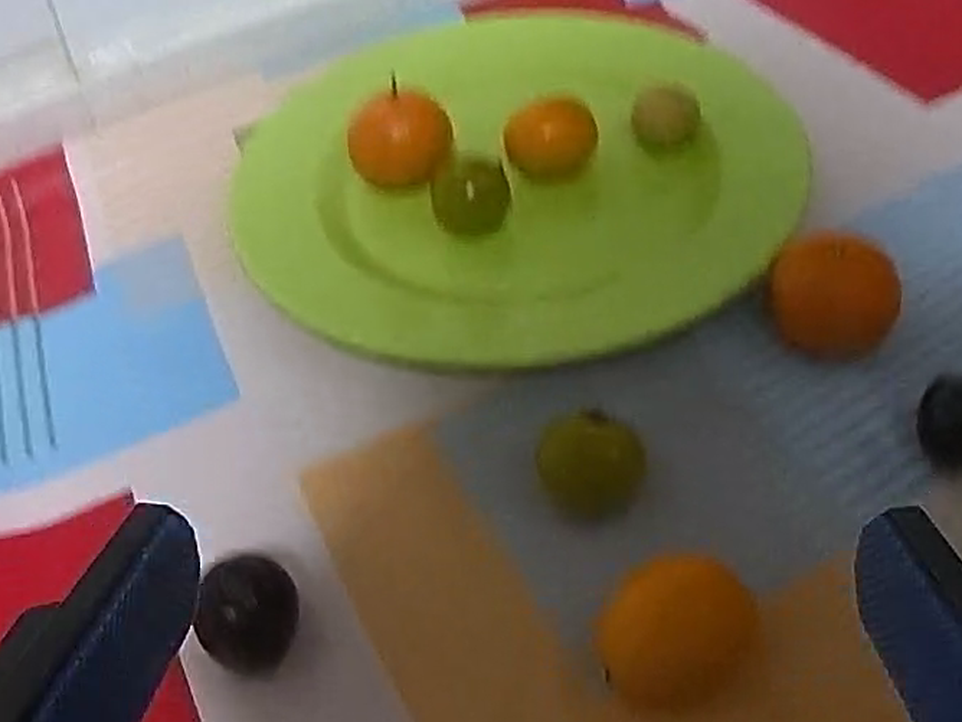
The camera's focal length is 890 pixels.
Q: Which is at a greater distance from the camera, the small orange fruit at column 837, row 291 or the green plate?
A: the small orange fruit B: the green plate
A: B: the green plate
Q: For my lab report, what is the width of the green fruit at column 589, row 454?
A: 5.3 centimetres B: 2.8 centimetres
A: B: 2.8 centimetres
Q: checking depth order, the green fruit at column 589, row 454 or the dark round fruit at column 245, row 617 nearer the camera?
A: the dark round fruit B: the green fruit
A: A: the dark round fruit
Q: In the actual world, the green fruit at column 589, row 454 is how far from the green plate at column 605, row 260?
A: 9.6 centimetres B: 17.6 centimetres
A: A: 9.6 centimetres
Q: How far does the dark round fruit at column 245, row 617 sit from the small orange fruit at column 837, row 291?
A: 28.0 centimetres B: 42.6 centimetres C: 18.4 centimetres D: 64.9 centimetres
A: C: 18.4 centimetres
